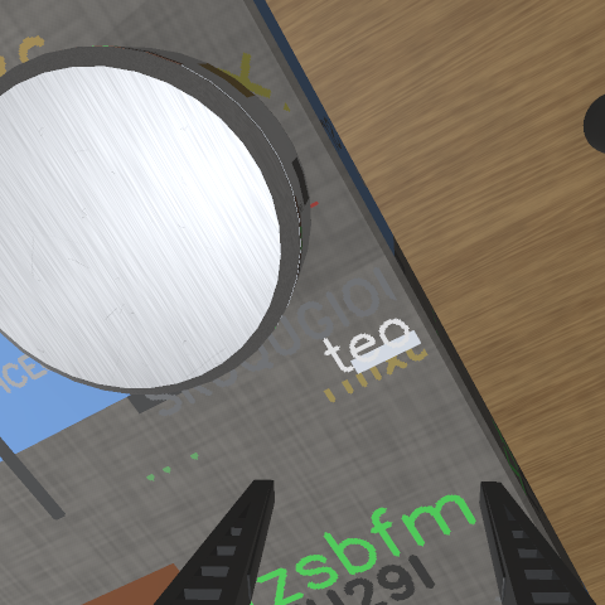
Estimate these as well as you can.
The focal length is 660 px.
In gripper coordinates, the offset from the fingertips to the can at (x=132, y=217) is 56 millimeters left, 69 millimeters up and 8 millimeters forward.
The sideways and vertical offset from the gripper's axis to the spot at (x=262, y=23) is 30 millimeters left and 112 millimeters up.
With respect to the gripper tips, the lateral displacement of the spot at (x=29, y=441) is 113 millimeters left.
The gripper-frame move from the fingertips to the spot at (x=304, y=102) is 20 millimeters left, 92 millimeters up and 44 millimeters forward.
The spot at (x=262, y=23) sits 170 millimeters from the camera.
